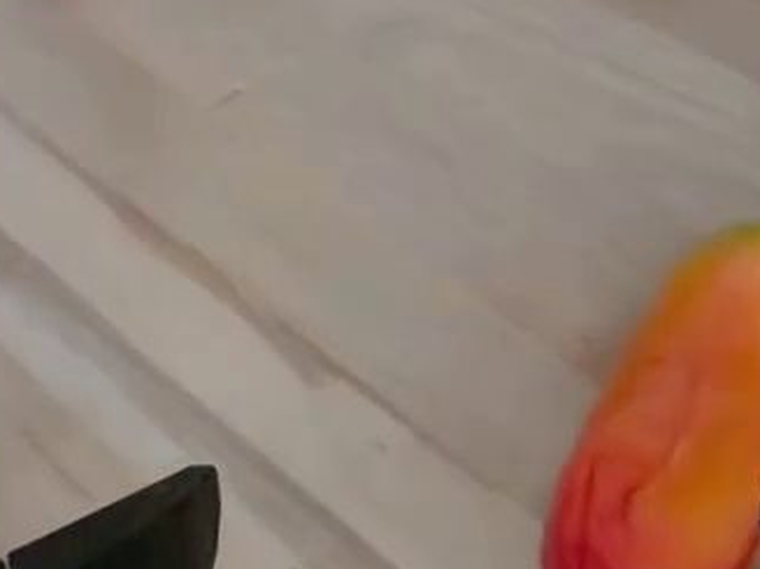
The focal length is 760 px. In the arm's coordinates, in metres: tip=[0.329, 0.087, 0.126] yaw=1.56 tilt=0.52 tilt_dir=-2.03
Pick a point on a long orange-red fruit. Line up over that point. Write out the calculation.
Long orange-red fruit: at (710, 409)
Spot straight below the gripper: (616, 406)
Error right in the picture ≈ 0.021 m
Error up in the picture ≈ 0.002 m
Picture right, in the arm's axes = (cos(yaw), sin(yaw)) = (cos(1.56), sin(1.56)) = (0.011, 1.000)
Picture up, in the arm's axes = (-sin(yaw), cos(yaw)) = (-1.000, 0.011)
Move = error right · picture right + error up · picture up = 0.021 · (0.011, 1.000) + 0.002 · (-1.000, 0.011) = (-0.002, 0.021) m
New position = tip + move = (0.329, 0.087) + (-0.002, 0.021) = (0.327, 0.108) m
Length of the move = √((-0.002)² + 0.021²) = 0.021 m
Lined up to begin with (within 0.02 m)? 0.021 ≥ 0.02, so no
